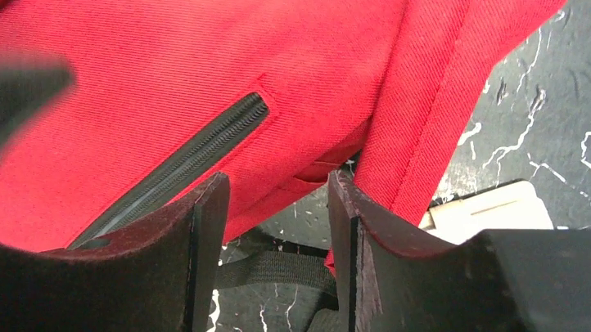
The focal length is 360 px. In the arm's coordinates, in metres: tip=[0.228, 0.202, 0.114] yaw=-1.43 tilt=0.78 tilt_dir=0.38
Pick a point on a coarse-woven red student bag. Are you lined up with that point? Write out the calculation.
Coarse-woven red student bag: pixel (272, 56)
Spot straight below the gripper: (288, 171)
Offset right in the image ≈ -0.005 m
Offset up in the image ≈ 0.053 m
Image right, in the arm's axes = (cos(yaw), sin(yaw)) = (cos(-1.43), sin(-1.43)) = (0.140, -0.990)
Image up, in the arm's axes = (-sin(yaw), cos(yaw)) = (0.990, 0.140)
Move = offset right × image right + offset up × image up = -0.005 × (0.140, -0.990) + 0.053 × (0.990, 0.140) = (0.052, 0.012) m
Goal = tip + move = (0.228, 0.202) + (0.052, 0.012) = (0.280, 0.214) m
Distance to move = √(0.052² + 0.012²) = 0.053 m
Lined up (within 0.02 m)? 0.053 ≥ 0.02, so no
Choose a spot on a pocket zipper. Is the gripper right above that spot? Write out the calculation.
Pocket zipper: pixel (226, 132)
Spot straight below the gripper: (288, 171)
Offset right in the image ≈ -0.026 m
Offset up in the image ≈ 0.020 m
Image right, in the arm's axes = (cos(yaw), sin(yaw)) = (cos(-1.43), sin(-1.43)) = (0.140, -0.990)
Image up, in the arm's axes = (-sin(yaw), cos(yaw)) = (0.990, 0.140)
Move = offset right × image right + offset up × image up = -0.026 × (0.140, -0.990) + 0.020 × (0.990, 0.140) = (0.016, 0.029) m
Goal = tip + move = (0.228, 0.202) + (0.016, 0.029) = (0.244, 0.231) m
Distance to move = √(0.016² + 0.029²) = 0.033 m
Lined up (within 0.02 m)? 0.033 ≥ 0.02, so no
